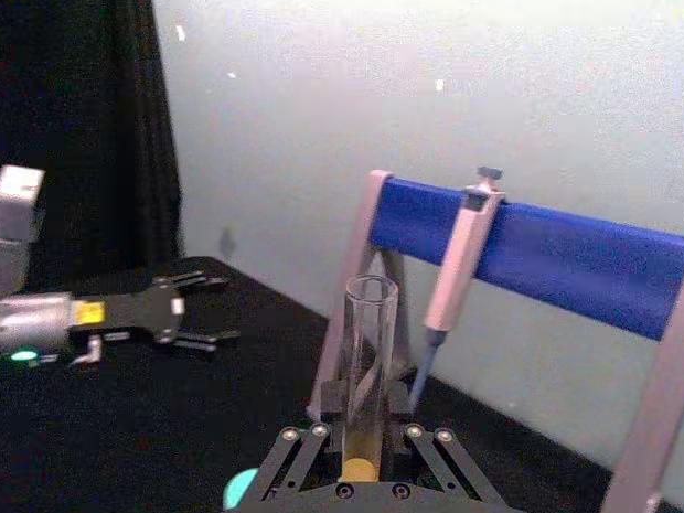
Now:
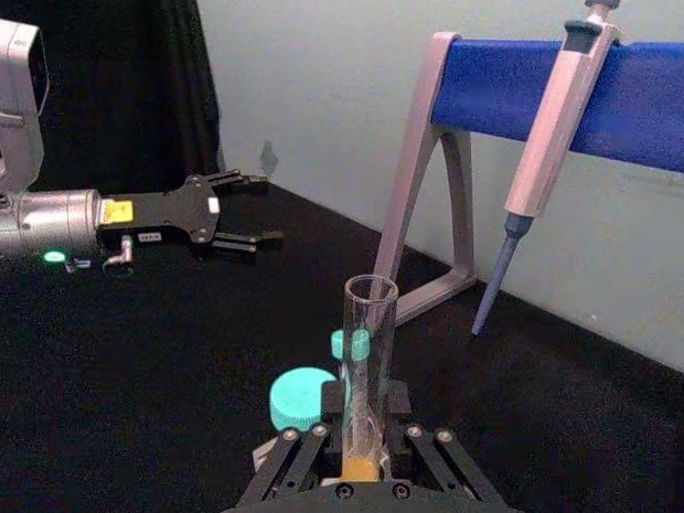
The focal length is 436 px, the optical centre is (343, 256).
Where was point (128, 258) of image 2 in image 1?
[95, 357]
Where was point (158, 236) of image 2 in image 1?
[123, 336]
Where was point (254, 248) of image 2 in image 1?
[213, 347]
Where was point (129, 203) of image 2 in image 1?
[99, 305]
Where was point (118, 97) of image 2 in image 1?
[84, 181]
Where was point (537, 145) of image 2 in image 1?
[448, 275]
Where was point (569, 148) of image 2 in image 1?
[474, 277]
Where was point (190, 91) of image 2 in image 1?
[155, 177]
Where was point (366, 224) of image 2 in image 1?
[317, 311]
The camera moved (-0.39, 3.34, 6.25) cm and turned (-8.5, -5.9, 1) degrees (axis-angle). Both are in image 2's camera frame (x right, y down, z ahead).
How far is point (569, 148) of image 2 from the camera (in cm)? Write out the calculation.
Match in image 1: (474, 277)
Lens distortion: small
With the camera's turn undone = (474, 277) rotated by (8.5, 5.9, -1) degrees = (525, 209)
Shift in y = 209 − 148 = 61 px
Pixels from centre = 209 − 256 = -47 px
Depth = (focal length × move down − pixels from centre × move ahead) / shift = (436 × 3.34 − (-47) × 6.25) / 61 = (1456.24 − (-293.75)) / 61 = 1749.99 / 61 = 28.7 cm
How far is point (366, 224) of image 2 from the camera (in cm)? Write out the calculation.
Match in image 1: (317, 311)
Lens distortion: small
With the camera's turn undone = (317, 311) rotated by (8.5, 5.9, -1) degrees = (362, 246)
Shift in y = 246 − 224 = 22 px
Pixels from centre = 246 − 256 = -10 px
Depth = (focal length × move down − pixels from centre × move ahead) / shift = (436 × 3.34 − (-10) × 6.25) / 22 = (1456.24 − (-62.5)) / 22 = 1518.74 / 22 = 69.0 cm
